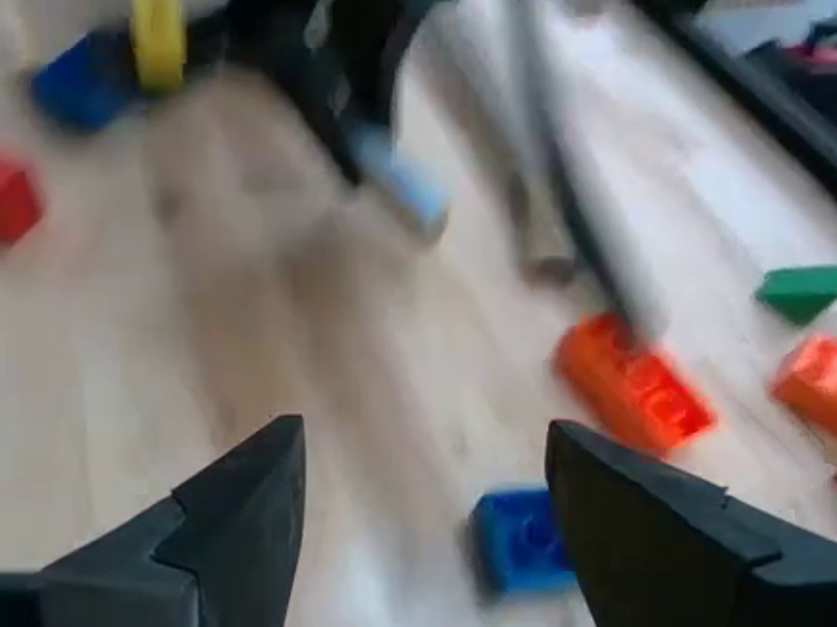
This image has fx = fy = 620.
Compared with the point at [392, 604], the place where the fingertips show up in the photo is higher.
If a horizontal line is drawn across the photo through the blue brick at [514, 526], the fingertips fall above it.
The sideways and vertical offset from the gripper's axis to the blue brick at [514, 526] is 4 cm right and 8 cm down.
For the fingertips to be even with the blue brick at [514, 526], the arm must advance 8 cm.
